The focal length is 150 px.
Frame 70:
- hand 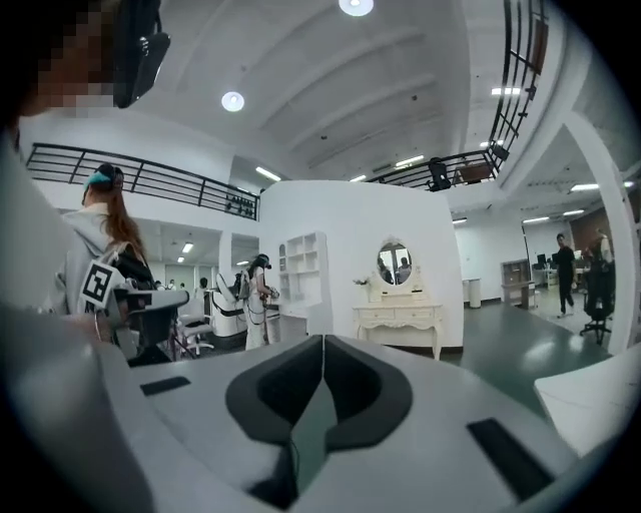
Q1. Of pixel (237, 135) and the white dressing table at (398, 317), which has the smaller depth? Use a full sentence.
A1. Between pixel (237, 135) and the white dressing table at (398, 317), the one closer to the camera is the white dressing table at (398, 317).

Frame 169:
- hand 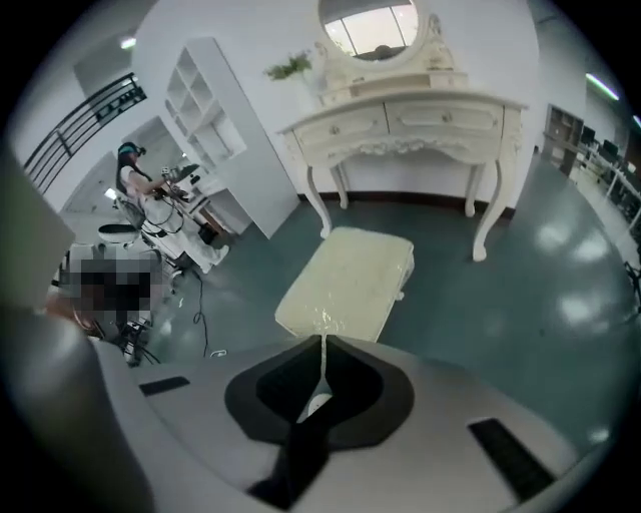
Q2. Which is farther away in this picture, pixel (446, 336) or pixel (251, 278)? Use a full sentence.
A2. Of pixel (446, 336) and pixel (251, 278), the one sitting further away is pixel (251, 278).

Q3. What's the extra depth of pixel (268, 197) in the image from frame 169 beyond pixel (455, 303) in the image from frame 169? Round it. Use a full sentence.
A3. The distance from the camera to pixel (268, 197) in the image from frame 169 minus the distance to pixel (455, 303) in the image from frame 169 comes out to 71 centimetres.

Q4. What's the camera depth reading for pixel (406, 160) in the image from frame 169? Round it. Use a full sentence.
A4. The distance between the camera and pixel (406, 160) in the image from frame 169 comes out to 82 centimetres.

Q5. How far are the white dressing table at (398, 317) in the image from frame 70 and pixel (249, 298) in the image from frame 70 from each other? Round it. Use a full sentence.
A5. The distance from the white dressing table at (398, 317) in the image from frame 70 to pixel (249, 298) in the image from frame 70 is 184 centimetres.

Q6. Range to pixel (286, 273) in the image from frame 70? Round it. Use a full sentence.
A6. Pixel (286, 273) in the image from frame 70 is at a depth of 276 centimetres.

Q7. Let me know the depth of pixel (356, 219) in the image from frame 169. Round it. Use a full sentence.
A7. The camera is separated from pixel (356, 219) in the image from frame 169 by 115 centimetres.

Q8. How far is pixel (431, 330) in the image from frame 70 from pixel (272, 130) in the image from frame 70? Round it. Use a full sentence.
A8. From pixel (431, 330) in the image from frame 70 to pixel (272, 130) in the image from frame 70 it is 698 centimetres.

